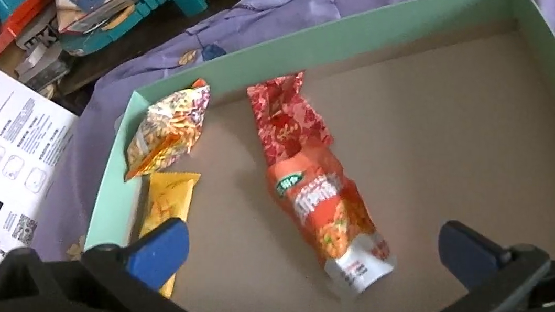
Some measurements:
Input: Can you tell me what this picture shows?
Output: A gripper with blue pads is held over a shallow box with pale green sides, which holds several colorful snack packets and sits on a purple cloth.
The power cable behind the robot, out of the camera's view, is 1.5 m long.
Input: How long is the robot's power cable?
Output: The power cable is 1.5 m long.
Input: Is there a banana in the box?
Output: No, there is no banana in the box.
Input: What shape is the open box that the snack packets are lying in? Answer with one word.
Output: Rectangular
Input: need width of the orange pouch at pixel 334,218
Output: 0.048 metres
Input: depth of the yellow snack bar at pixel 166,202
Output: 0.316 metres
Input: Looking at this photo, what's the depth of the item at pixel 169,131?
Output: 0.308 metres
